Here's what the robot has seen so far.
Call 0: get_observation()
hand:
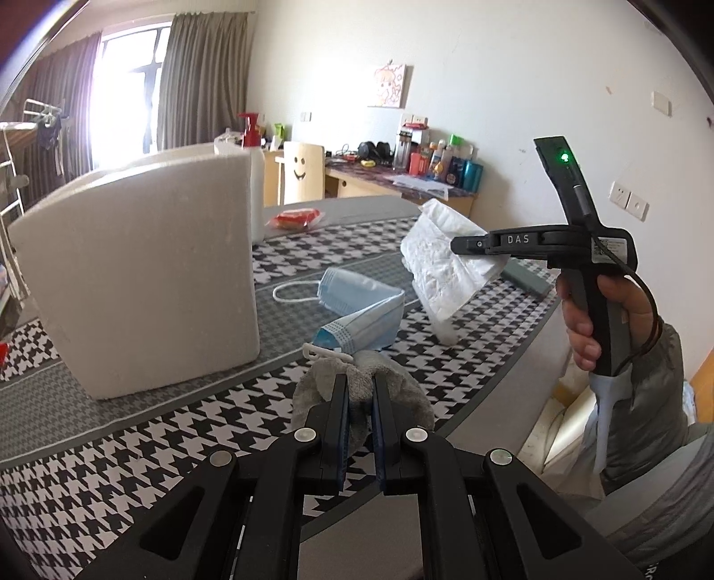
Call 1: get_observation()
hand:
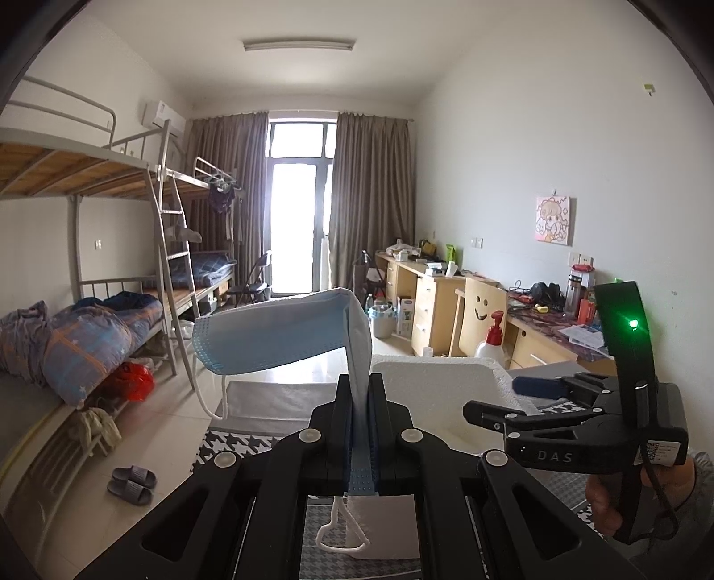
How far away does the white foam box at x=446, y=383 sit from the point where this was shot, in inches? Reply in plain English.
Roughly 11.9 inches.
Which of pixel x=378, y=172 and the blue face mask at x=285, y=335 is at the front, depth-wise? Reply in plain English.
That would be the blue face mask at x=285, y=335.
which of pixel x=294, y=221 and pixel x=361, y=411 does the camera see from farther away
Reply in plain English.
Pixel x=294, y=221, it's more distant.
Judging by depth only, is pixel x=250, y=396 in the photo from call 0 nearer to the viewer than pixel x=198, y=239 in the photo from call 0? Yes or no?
No.
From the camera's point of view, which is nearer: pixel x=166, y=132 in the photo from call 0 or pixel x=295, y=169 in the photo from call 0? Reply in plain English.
Pixel x=295, y=169 in the photo from call 0, by the look of it.
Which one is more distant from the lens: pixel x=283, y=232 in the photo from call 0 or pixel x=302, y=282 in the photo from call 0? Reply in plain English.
I'd go with pixel x=283, y=232 in the photo from call 0.
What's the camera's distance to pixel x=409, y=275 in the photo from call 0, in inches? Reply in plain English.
Pixel x=409, y=275 in the photo from call 0 sits about 14.4 inches away.
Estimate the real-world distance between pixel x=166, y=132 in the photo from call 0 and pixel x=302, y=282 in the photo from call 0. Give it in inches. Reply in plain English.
My estimate is 143.0 inches.
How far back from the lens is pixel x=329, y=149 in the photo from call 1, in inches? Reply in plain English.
Depth: 134.8 inches.
